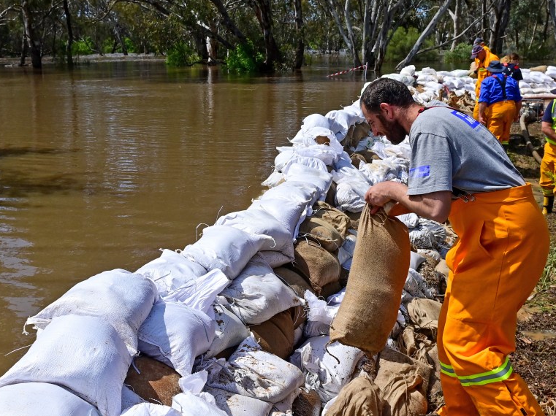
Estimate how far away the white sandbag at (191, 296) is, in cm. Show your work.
Endpoints: (161, 297), (213, 317)
Physical size ≈ 25.0 cm
Size in the image = √((213 - 161)² + (317 - 297)²) = 56 px
Focal length ≈ 700 px
Distance from the camera = focal length × physical size / size in the image = 700 × 25.0 / 56 = 312.5 cm
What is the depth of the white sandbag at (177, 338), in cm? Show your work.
Endpoints: (149, 314), (208, 349)
Physical size ≈ 27.8 cm
Size in the image = √((208 - 149)² + (349 - 314)²) = 69 px
Distance from the camera = focal length × physical size / size in the image = 700 × 27.8 / 69 = 282.0 cm
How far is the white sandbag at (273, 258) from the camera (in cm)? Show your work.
Endpoints: (252, 260), (294, 255)
Physical size ≈ 23.4 cm
Size in the image = √((294 - 252)² + (260 - 255)²) = 42 px
Distance from the camera = focal length × physical size / size in the image = 700 × 23.4 / 42 = 390.0 cm
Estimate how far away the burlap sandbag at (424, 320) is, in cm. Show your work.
Endpoints: (432, 299), (425, 334)
Physical size ≈ 19.8 cm
Size in the image = √((432 - 425)² + (334 - 299)²) = 36 px
Distance from the camera = focal length × physical size / size in the image = 700 × 19.8 / 36 = 385.0 cm
